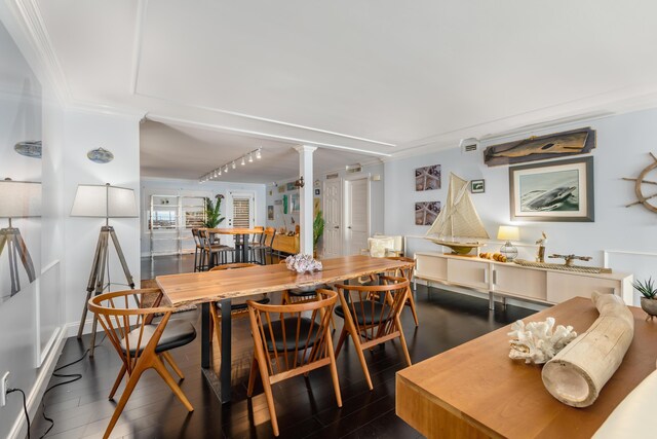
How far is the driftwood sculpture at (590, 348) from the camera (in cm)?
74.5
